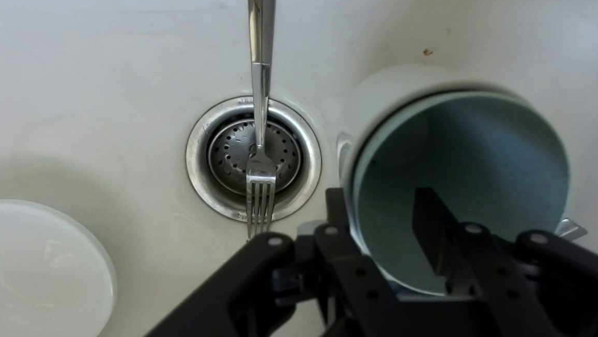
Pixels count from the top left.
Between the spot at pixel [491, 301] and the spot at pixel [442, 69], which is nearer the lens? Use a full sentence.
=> Of the spot at pixel [442, 69] and the spot at pixel [491, 301], the lower depth value goes to the spot at pixel [491, 301].
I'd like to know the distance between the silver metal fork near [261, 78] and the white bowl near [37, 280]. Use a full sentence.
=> The real-world distance between the silver metal fork near [261, 78] and the white bowl near [37, 280] is approximately 24.5 cm.
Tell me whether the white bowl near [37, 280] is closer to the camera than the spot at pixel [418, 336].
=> no
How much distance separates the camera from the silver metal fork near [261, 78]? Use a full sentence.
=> The camera is separated from the silver metal fork near [261, 78] by 29.3 cm.
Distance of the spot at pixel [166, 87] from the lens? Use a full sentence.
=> The spot at pixel [166, 87] sits 29.4 cm from the camera.
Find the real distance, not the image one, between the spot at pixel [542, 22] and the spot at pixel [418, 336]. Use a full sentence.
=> From the spot at pixel [542, 22] to the spot at pixel [418, 336] it is 29.7 cm.
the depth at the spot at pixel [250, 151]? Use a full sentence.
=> From the lens, the spot at pixel [250, 151] is about 31.7 cm away.
